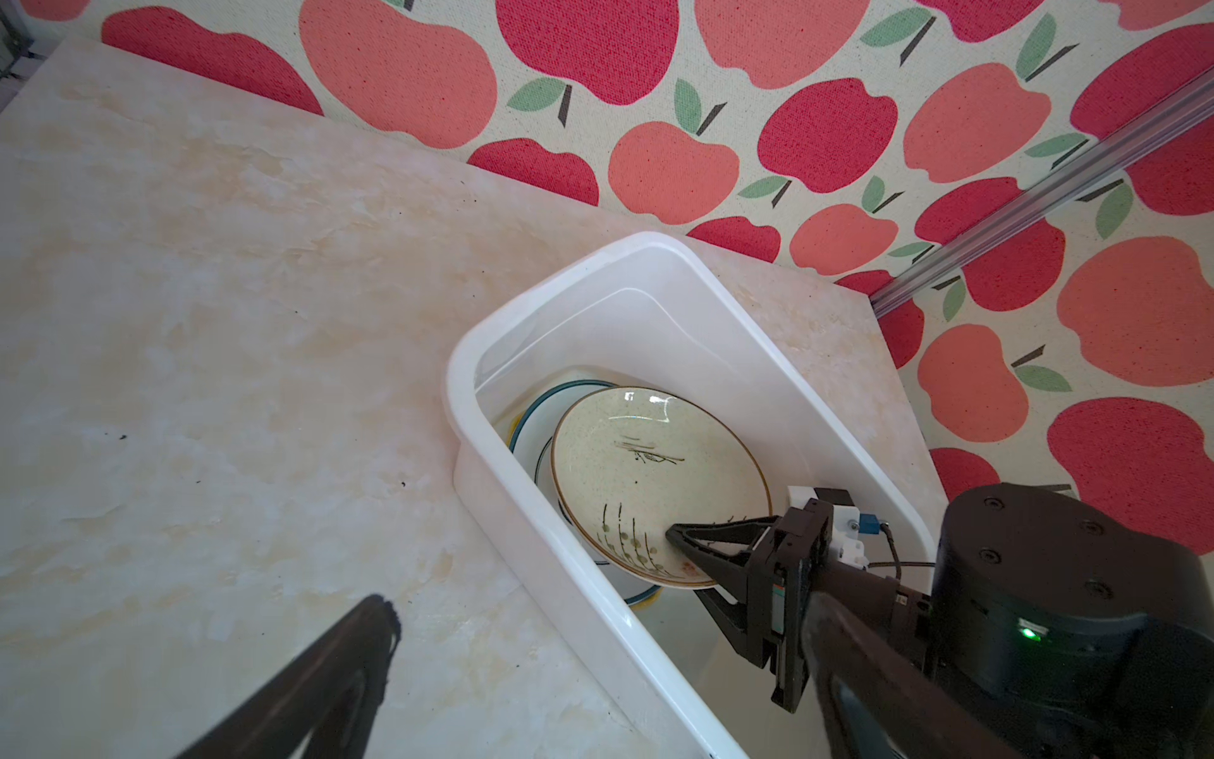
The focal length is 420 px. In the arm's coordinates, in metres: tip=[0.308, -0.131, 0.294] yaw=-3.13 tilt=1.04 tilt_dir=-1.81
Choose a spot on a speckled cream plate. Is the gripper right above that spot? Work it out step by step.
Speckled cream plate: pixel (650, 473)
Spot straight below the gripper: (445, 629)
Gap right in the image ≈ 0.138 m
Gap up in the image ≈ 0.104 m
Image right, in the arm's axes = (cos(yaw), sin(yaw)) = (cos(-3.13), sin(-3.13)) = (-1.000, -0.012)
Image up, in the arm's axes = (-sin(yaw), cos(yaw)) = (0.012, -1.000)
Move = gap right × image right + gap up × image up = 0.138 × (-1.000, -0.012) + 0.104 × (0.012, -1.000) = (-0.137, -0.106) m
Goal = tip + move = (0.308, -0.131) + (-0.137, -0.106) = (0.171, -0.237) m
Distance to move = √((-0.137)² + (-0.106)²) = 0.173 m
Lined up (within 0.02 m)? 0.173 ≥ 0.02, so no
